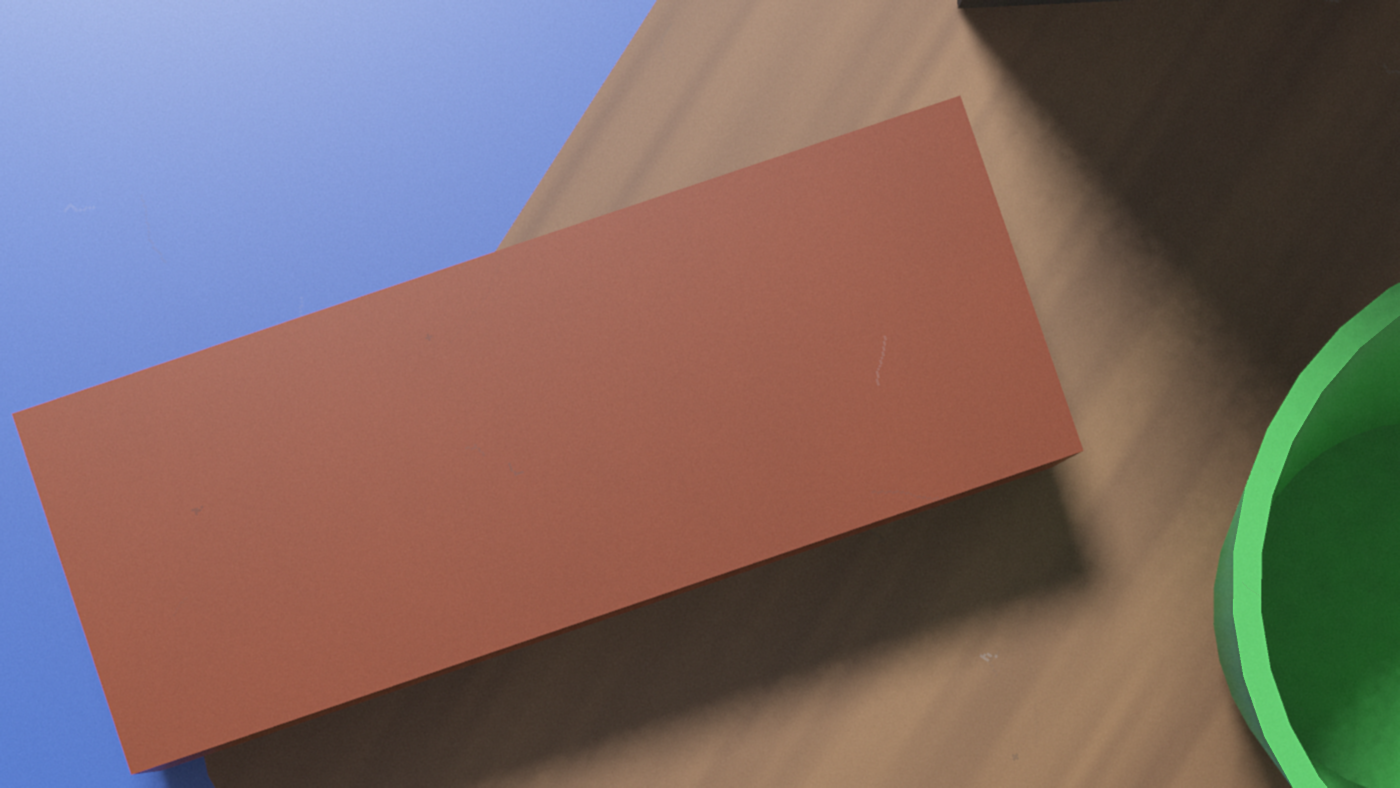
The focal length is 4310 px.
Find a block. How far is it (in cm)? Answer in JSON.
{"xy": [546, 436], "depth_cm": 52.1}
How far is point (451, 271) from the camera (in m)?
0.52
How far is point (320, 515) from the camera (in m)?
0.52
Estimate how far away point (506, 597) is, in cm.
51.9
